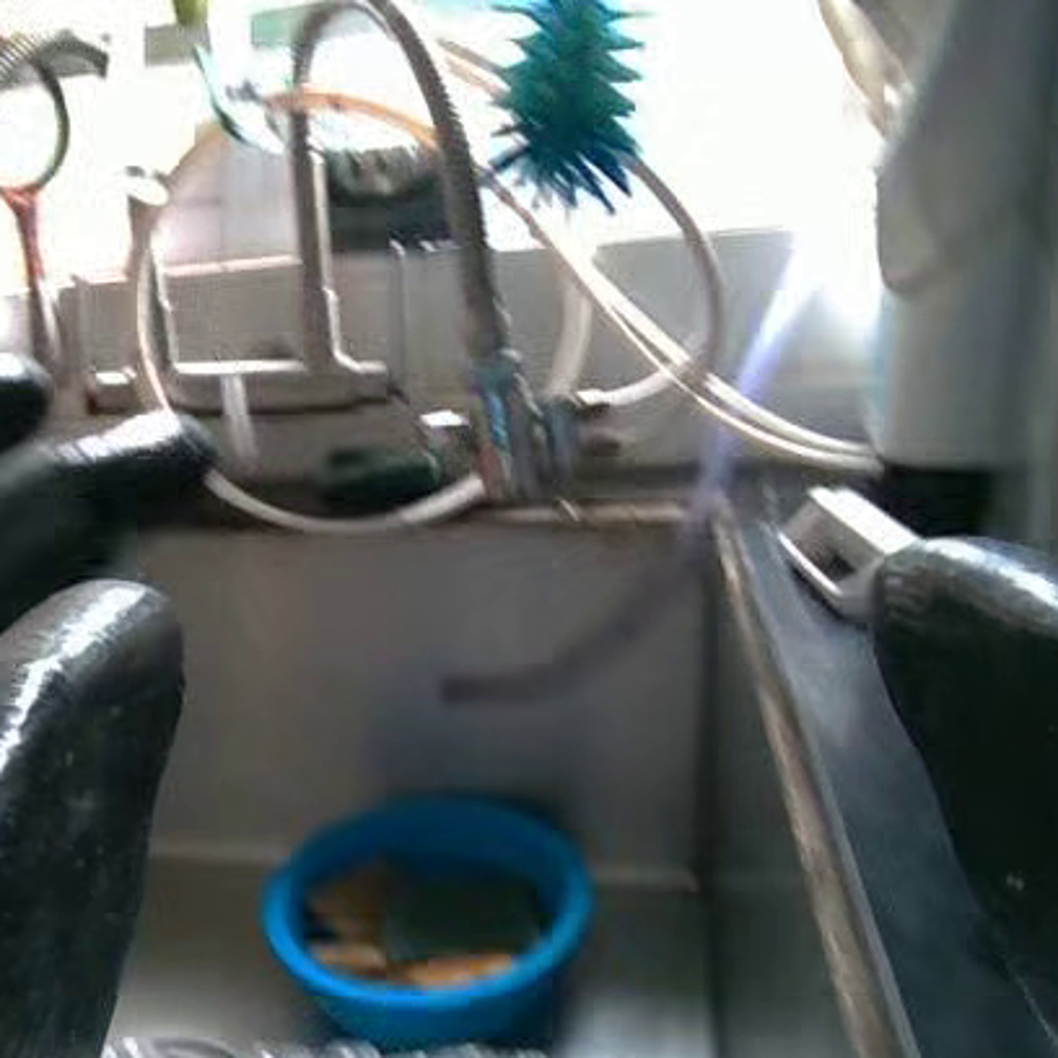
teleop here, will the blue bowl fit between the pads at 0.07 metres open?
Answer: no
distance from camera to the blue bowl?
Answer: about 0.584 metres
